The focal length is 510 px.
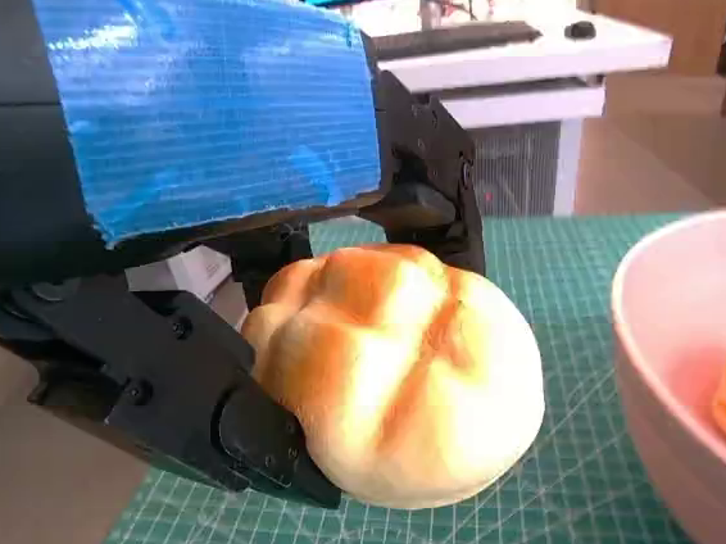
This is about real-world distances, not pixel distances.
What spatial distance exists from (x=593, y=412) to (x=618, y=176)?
216.8 cm

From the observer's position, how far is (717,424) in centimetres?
20.4

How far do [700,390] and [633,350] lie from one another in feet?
0.337

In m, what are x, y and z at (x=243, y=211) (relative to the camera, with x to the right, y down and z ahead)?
(-0.017, -0.008, 0.070)

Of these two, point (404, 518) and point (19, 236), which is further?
point (404, 518)

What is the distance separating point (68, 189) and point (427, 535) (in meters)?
0.201

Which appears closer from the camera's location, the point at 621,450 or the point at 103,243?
the point at 103,243

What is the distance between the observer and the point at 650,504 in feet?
0.673

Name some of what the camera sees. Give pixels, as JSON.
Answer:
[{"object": "bun", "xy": [407, 374]}]

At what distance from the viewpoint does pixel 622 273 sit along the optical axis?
18.4cm

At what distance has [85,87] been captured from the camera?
0.055m

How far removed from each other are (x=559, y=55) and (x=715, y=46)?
2.771 m

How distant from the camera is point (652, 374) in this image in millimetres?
139

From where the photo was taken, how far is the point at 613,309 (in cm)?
16.5

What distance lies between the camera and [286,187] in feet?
0.247

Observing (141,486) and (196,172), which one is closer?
(196,172)

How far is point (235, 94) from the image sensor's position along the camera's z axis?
0.221 ft

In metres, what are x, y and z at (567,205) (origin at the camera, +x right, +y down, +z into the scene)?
(0.548, -0.177, 1.331)
